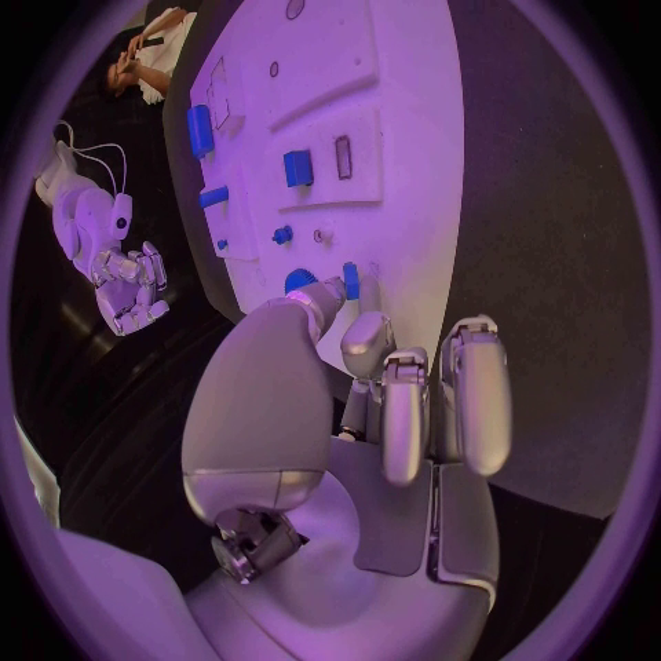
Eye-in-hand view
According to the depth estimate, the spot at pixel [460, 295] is 4 in from the camera.
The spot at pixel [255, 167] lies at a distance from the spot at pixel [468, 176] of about 8 in.
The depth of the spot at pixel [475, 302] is 4 in.
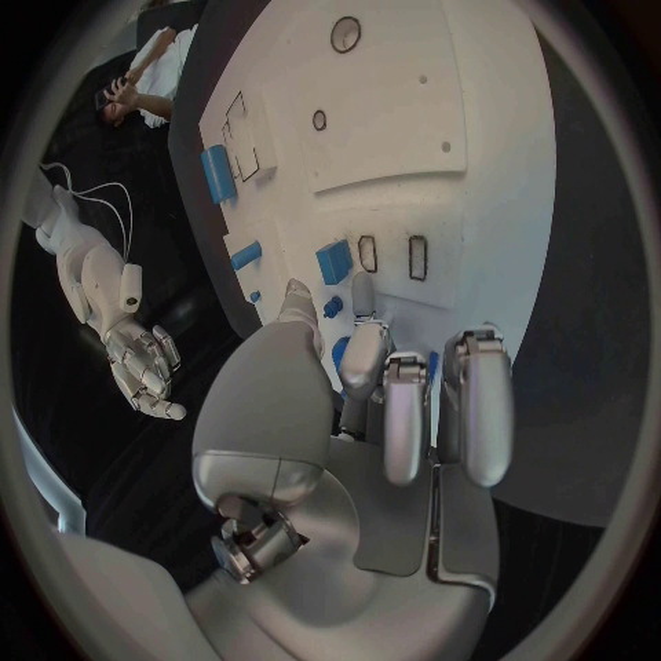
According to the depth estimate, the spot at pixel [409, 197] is 4 in from the camera.
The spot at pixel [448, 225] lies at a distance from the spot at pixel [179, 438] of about 42 in.
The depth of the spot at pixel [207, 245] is 16 in.
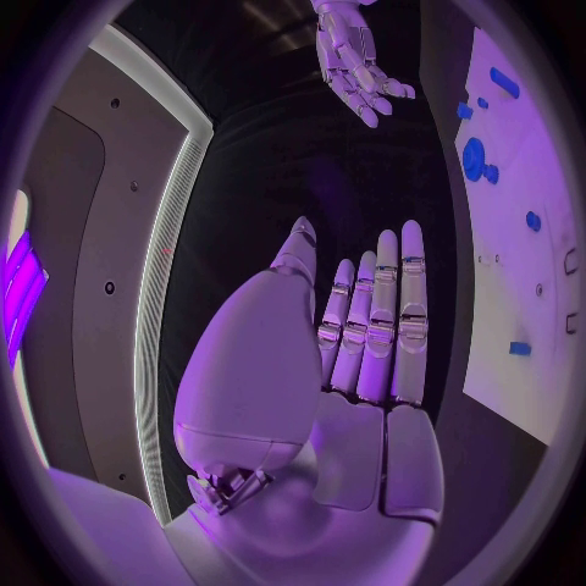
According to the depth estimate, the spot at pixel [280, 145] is 32 in from the camera.
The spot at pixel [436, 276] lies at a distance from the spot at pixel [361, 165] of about 18 in.
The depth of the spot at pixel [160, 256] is 44 in.
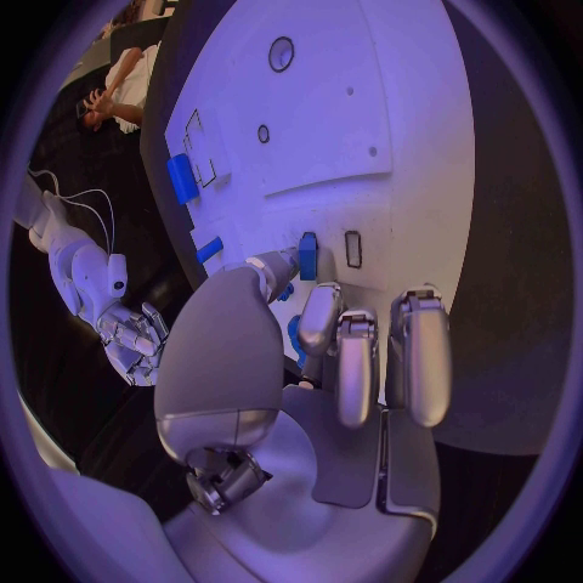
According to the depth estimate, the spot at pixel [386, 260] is 4 in from the camera.
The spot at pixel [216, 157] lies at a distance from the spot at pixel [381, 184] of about 6 in.
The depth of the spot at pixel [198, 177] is 7 in.
